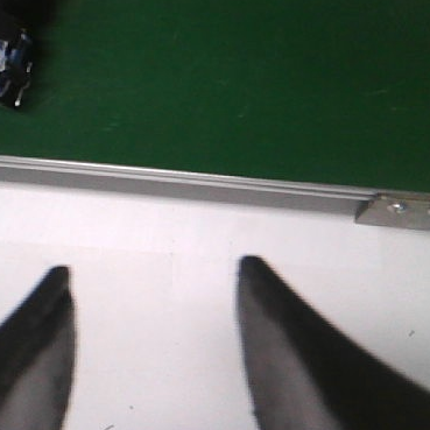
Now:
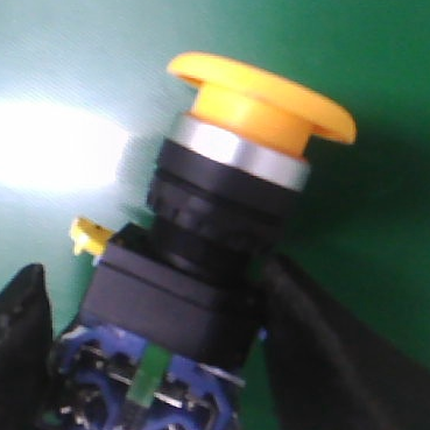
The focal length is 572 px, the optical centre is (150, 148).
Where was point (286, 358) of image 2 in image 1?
on the gripper
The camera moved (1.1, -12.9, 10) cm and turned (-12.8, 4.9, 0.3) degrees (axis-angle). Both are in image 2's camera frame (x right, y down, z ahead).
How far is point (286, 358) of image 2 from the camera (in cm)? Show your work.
Match in image 1: it moves with the camera, so can't triangulate
Depth ≈ 10.0 cm
